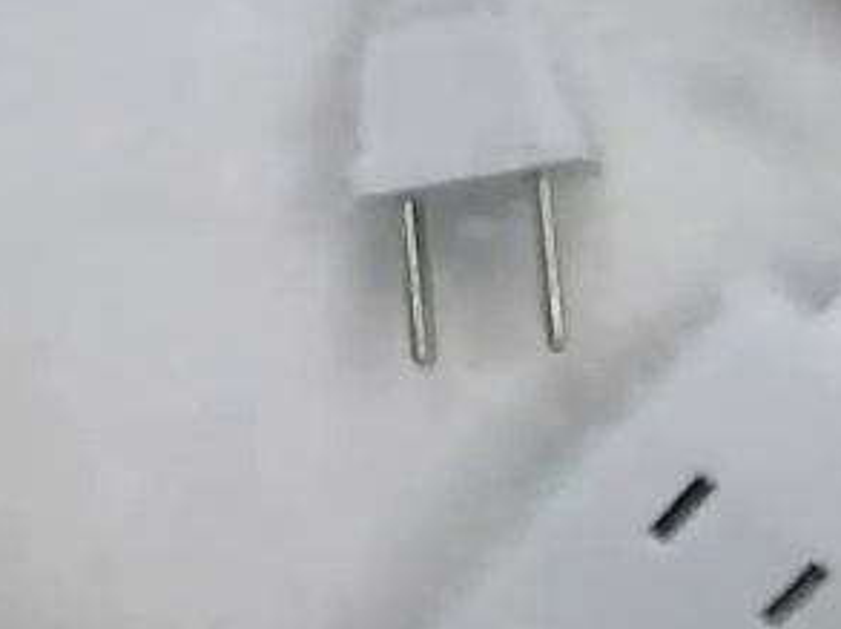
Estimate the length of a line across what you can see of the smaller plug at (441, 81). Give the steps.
True span ≈ 1.5 cm
Endpoints: (362, 106), (543, 50)
Span in the image = sqrt((543 - 362)^2 + (106 - 50)^2) = 189 px
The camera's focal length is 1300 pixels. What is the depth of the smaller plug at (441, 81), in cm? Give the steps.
Depth = focal length * true span / span in the image = 1300 * 1.5 / 189 = 10.3 cm
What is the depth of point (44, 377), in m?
0.126
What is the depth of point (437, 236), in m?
0.117
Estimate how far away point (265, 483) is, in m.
0.125
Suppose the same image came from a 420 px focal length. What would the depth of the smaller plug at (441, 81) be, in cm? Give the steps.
Depth = focal length * true span / span in the image = 420 * 1.5 / 189 = 3.3 cm
